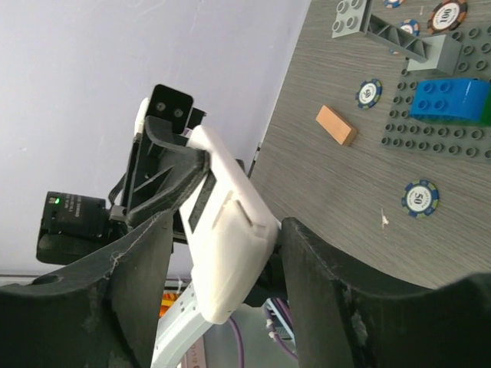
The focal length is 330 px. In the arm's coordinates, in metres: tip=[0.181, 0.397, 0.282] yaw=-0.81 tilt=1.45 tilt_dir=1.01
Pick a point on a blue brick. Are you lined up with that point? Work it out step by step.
Blue brick: pixel (450, 100)
Where the gripper would land if it went straight down: (230, 223)
Gap right in the picture ≈ 0.010 m
Gap up in the picture ≈ 0.138 m
Picture right, in the arm's axes = (cos(yaw), sin(yaw)) = (cos(-0.81), sin(-0.81)) = (0.689, -0.724)
Picture up, in the arm's axes = (-sin(yaw), cos(yaw)) = (0.724, 0.689)
Move = gap right × picture right + gap up × picture up = 0.010 × (0.689, -0.724) + 0.138 × (0.724, 0.689) = (0.107, 0.088) m
New position = tip + move = (0.181, 0.397) + (0.107, 0.088) = (0.288, 0.485) m
Length of the move = √(0.107² + 0.088²) = 0.139 m
Lined up (within 0.02 m)? 0.139 ≥ 0.02, so no
